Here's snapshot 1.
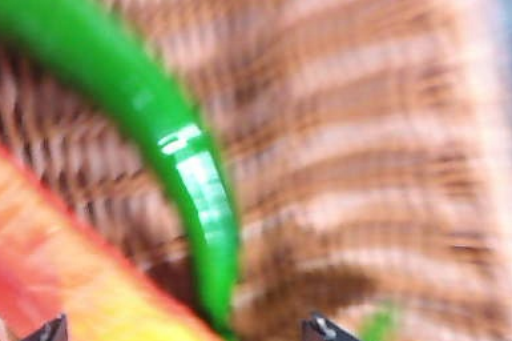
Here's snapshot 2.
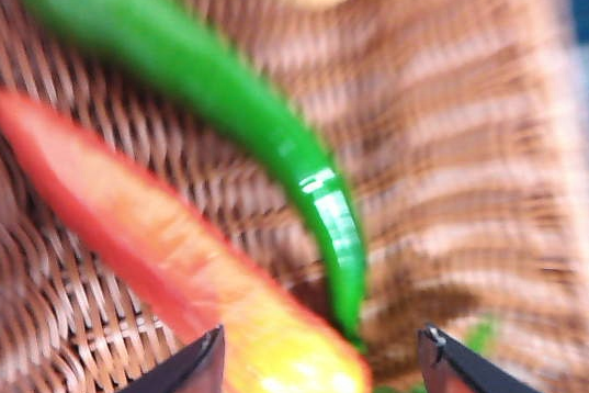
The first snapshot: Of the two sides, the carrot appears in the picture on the left.
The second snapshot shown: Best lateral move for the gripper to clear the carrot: right.
